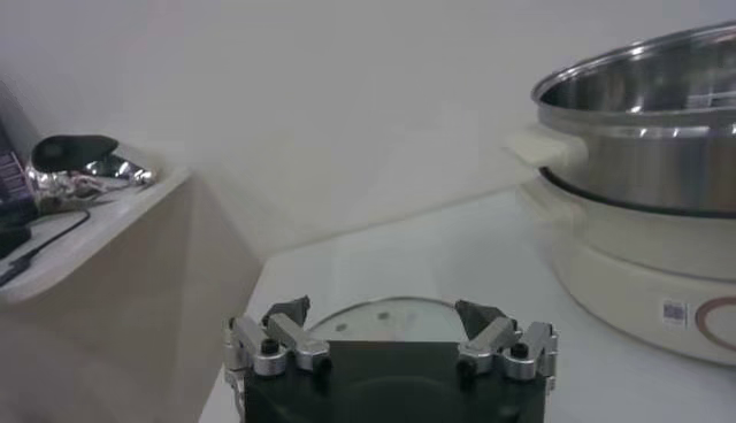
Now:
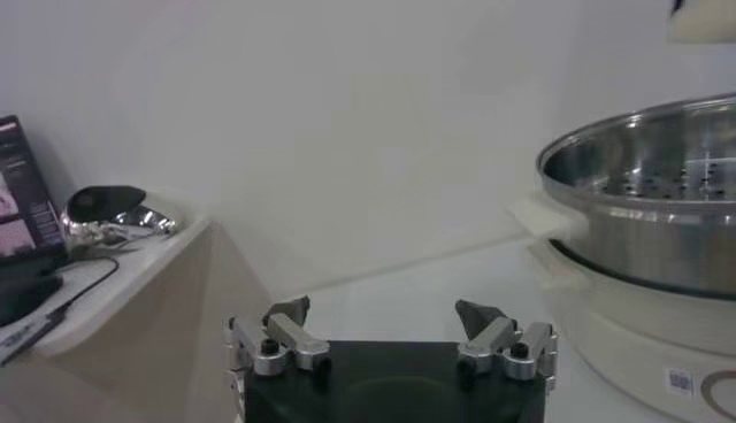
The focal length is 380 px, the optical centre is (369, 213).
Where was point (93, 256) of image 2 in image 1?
[65, 209]
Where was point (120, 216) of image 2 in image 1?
[90, 166]
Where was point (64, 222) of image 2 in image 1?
[31, 175]
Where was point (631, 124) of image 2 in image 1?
[634, 57]
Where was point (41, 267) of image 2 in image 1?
[10, 221]
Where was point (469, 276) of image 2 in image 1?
[459, 227]
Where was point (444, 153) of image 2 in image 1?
[434, 99]
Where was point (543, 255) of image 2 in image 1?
[538, 191]
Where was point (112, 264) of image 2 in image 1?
[83, 214]
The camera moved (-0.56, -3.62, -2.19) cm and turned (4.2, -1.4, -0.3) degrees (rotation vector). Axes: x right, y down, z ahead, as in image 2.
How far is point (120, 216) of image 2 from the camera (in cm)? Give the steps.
Match in image 1: (90, 166)
Lens distortion: small
Corrected for the turn = (90, 166) rotated by (-4.2, 1.4, 0.3) degrees = (106, 193)
Disparity in y = 193 - 216 = -23 px
Pixels from centre = 193 - 213 = -20 px
Depth = (focal length * move down - pixels from centre * move ahead) / disparity = (380 * (-3.62) - (-20) * (-2.19)) / (-23) = (-1375.6 - 43.8) / (-23) = -1419.4 / (-23) = 61.7 cm
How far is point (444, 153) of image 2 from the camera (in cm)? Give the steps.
Match in image 1: (434, 99)
Lens distortion: small
Corrected for the turn = (434, 99) rotated by (-4.2, 1.4, 0.3) degrees = (443, 129)
Disparity in y = 129 - 153 = -24 px
Pixels from centre = 129 - 213 = -84 px
Depth = (focal length * move down - pixels from centre * move ahead) / disparity = (380 * (-3.62) - (-84) * (-2.19)) / (-24) = (-1375.6 - 183.96) / (-24) = -1559.56 / (-24) = 65.0 cm
